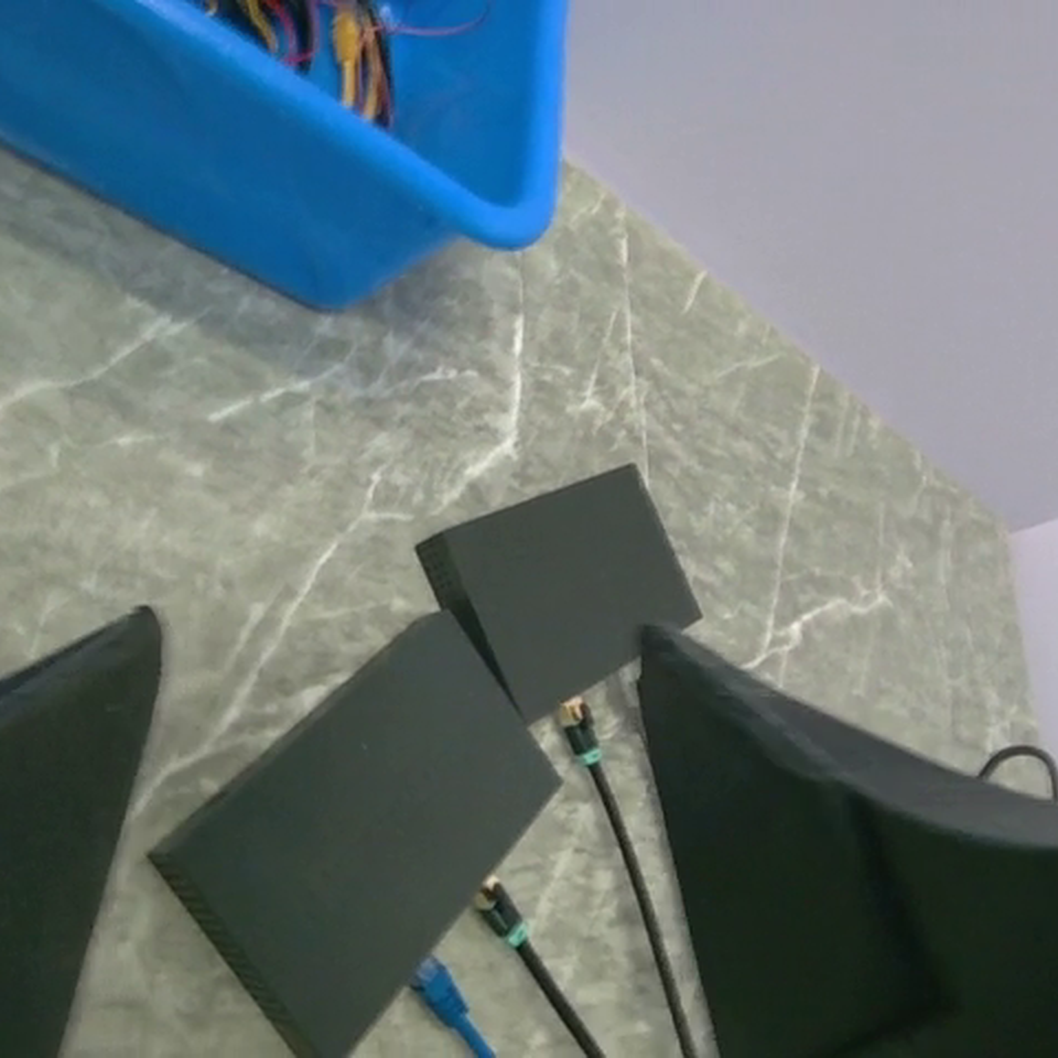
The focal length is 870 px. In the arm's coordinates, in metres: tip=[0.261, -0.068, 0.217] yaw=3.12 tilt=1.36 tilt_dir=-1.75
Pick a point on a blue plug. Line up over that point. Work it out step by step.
Blue plug: at (446, 1003)
Where the gripper would land: (64, 778)
Gap right in the picture ≈ 0.159 m
Gap up in the picture ≈ -0.074 m
Picture right, in the arm's axes = (cos(yaw), sin(yaw)) = (cos(3.12), sin(3.12)) = (-1.000, 0.022)
Picture up, in the arm's axes = (-sin(yaw), cos(yaw)) = (-0.022, -1.000)
Move = gap right · picture right + gap up · picture up = 0.159 · (-1.000, 0.022) + (-0.074) · (-0.022, -1.000) = (-0.157, 0.077) m
New position = tip + move = (0.261, -0.068) + (-0.157, 0.077) = (0.104, 0.009) m
Length of the move = √((-0.157)² + 0.077²) = 0.175 m
Lined up to begin with (within 0.02 m)? 0.175 ≥ 0.02, so no
